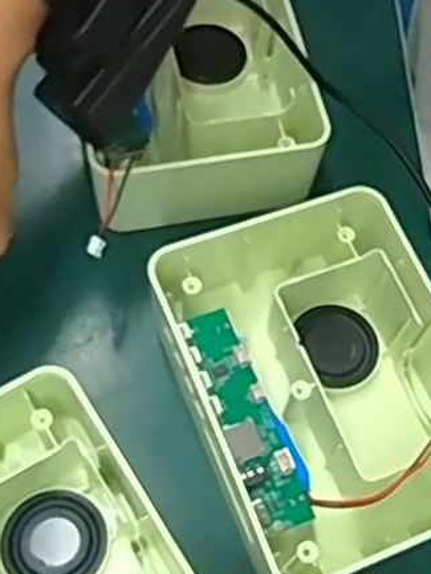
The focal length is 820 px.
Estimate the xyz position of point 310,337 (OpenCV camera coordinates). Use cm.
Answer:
(4.2, 2.2, 35.7)

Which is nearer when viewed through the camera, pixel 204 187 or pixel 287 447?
pixel 287 447

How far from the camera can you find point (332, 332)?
0.358 meters

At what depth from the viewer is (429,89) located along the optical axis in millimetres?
404

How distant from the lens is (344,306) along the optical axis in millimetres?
369

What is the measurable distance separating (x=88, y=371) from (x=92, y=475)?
0.055 m

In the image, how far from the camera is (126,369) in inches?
14.42

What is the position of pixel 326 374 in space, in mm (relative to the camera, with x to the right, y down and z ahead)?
(48, 38, 349)

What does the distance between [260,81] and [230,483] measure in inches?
8.39

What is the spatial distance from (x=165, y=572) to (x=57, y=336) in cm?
11.7

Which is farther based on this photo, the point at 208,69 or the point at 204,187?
the point at 208,69

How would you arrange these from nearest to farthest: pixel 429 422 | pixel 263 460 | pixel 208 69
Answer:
1. pixel 263 460
2. pixel 429 422
3. pixel 208 69

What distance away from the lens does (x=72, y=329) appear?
367 mm

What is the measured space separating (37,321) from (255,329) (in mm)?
96

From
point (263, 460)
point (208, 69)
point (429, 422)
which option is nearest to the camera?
point (263, 460)

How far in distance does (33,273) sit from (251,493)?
0.464 feet

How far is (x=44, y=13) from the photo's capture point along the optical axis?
294 millimetres

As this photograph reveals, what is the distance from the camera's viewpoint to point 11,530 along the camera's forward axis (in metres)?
0.313

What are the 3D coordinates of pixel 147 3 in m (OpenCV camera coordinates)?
(-0.024, -0.104, 0.309)

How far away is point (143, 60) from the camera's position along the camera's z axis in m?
0.313

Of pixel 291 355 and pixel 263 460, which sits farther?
pixel 291 355

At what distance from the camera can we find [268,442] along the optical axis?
313mm

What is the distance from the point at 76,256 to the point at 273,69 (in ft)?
0.454
